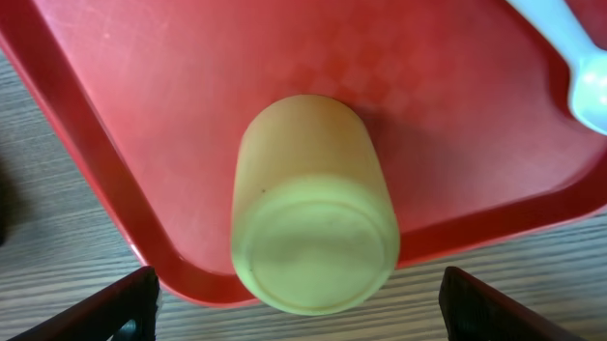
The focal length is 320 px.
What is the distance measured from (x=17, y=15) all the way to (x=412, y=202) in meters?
0.221

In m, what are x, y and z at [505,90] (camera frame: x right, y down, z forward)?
(0.107, -0.043, 0.166)

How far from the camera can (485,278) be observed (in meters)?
0.222

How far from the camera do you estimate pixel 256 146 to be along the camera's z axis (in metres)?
0.137

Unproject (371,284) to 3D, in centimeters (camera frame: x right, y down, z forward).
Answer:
(2.4, 4.1, 11.2)

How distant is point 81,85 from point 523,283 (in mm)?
308

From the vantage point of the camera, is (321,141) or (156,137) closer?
(321,141)

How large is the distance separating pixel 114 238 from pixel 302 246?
0.156m

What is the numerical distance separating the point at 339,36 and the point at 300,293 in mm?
119

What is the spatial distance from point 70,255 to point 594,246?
35.4 centimetres

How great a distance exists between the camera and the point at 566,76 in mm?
163

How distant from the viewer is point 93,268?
21.0 centimetres

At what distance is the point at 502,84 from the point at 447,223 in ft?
0.285

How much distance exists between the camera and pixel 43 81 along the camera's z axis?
0.482 feet

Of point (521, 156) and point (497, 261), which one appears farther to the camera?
point (497, 261)

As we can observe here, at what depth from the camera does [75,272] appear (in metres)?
0.211

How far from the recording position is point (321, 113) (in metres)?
0.145

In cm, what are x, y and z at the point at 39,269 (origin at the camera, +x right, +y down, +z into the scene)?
(-17.9, 6.7, 20.9)

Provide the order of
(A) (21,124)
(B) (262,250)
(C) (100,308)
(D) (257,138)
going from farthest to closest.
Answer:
(A) (21,124)
(D) (257,138)
(B) (262,250)
(C) (100,308)

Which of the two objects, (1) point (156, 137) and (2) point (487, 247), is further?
(2) point (487, 247)

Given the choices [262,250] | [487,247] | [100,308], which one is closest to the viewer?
[100,308]

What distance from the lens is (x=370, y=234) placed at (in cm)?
10.3

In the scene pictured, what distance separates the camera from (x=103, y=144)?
0.169 metres
